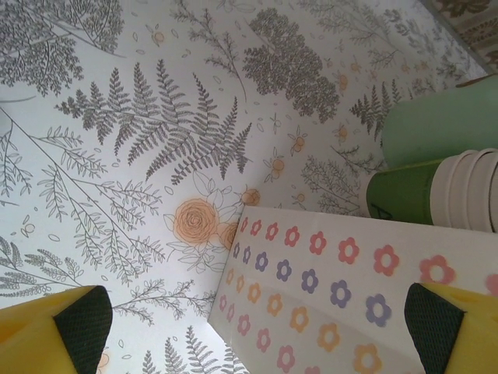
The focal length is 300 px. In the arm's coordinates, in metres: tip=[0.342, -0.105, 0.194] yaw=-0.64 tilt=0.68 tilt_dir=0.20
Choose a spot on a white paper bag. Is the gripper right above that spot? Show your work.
White paper bag: pixel (315, 284)
Spot straight below the gripper: (153, 237)
Offset right in the image ≈ 0.067 m
Offset up in the image ≈ -0.018 m
Image right, in the arm's axes = (cos(yaw), sin(yaw)) = (cos(-0.64), sin(-0.64)) = (0.802, -0.597)
Image up, in the arm's axes = (-sin(yaw), cos(yaw)) = (0.597, 0.802)
Move = offset right × image right + offset up × image up = 0.067 × (0.802, -0.597) + (-0.018) × (0.597, 0.802) = (0.043, -0.054) m
New position = tip + move = (0.342, -0.105) + (0.043, -0.054) = (0.385, -0.159) m
Length of the move = √(0.043² + (-0.054)²) = 0.069 m
Lined up (within 0.02 m)? 0.069 ≥ 0.02, so no
